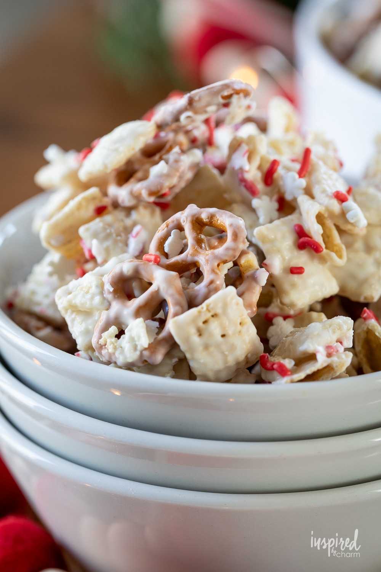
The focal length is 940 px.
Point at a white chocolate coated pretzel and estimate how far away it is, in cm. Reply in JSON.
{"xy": [139, 307], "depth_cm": 24.9}
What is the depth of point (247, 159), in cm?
28.4
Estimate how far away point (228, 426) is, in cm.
24.0
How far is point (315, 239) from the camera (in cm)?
27.1
